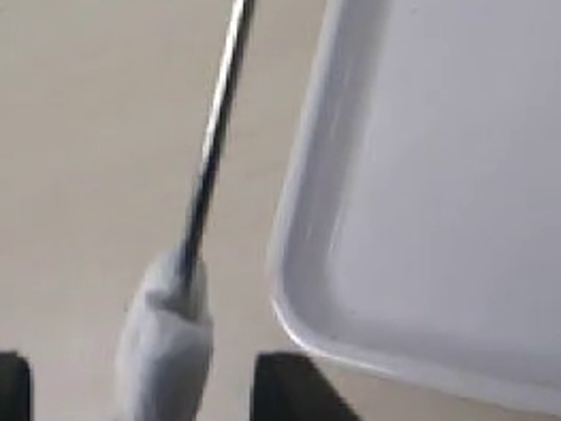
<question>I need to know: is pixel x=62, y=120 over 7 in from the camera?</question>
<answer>Yes</answer>
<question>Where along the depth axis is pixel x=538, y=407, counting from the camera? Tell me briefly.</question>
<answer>The depth of pixel x=538, y=407 is 11.6 in.</answer>
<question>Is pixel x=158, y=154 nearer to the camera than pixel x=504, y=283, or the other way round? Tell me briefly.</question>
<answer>For pixel x=504, y=283 versus pixel x=158, y=154, closer to the camera is pixel x=504, y=283.</answer>
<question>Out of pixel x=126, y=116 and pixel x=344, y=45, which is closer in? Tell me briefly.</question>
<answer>Weighing pixel x=126, y=116 against pixel x=344, y=45 for camera distance, the nearer is pixel x=344, y=45.</answer>
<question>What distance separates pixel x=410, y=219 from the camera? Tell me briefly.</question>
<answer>The distance between the lens and pixel x=410, y=219 is 13.2 in.</answer>
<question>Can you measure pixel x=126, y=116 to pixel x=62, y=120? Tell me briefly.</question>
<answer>Straight-line distance, pixel x=126, y=116 to pixel x=62, y=120: 1.4 in.</answer>
